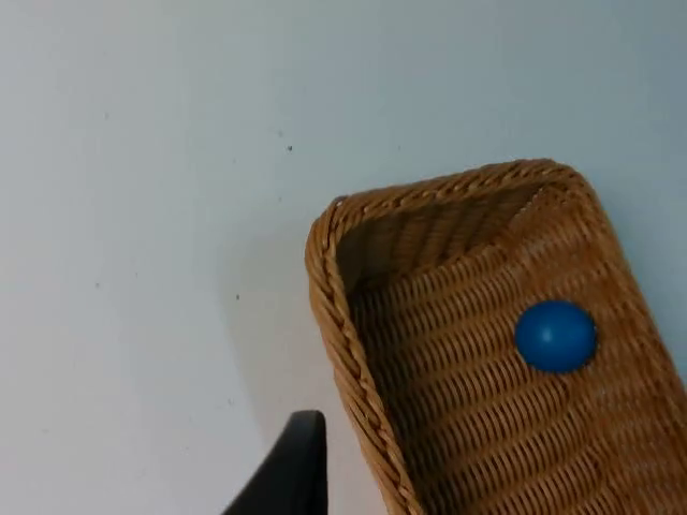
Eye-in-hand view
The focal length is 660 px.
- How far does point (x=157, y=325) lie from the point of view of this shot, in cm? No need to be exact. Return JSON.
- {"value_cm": 34}
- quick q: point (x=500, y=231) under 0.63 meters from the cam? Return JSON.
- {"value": true}
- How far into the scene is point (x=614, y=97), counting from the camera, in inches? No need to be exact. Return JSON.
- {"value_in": 21}
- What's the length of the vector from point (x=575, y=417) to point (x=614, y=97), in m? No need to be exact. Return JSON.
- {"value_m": 0.27}
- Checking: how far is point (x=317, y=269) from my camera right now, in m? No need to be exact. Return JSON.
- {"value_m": 0.31}
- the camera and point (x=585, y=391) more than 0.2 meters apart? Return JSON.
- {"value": true}
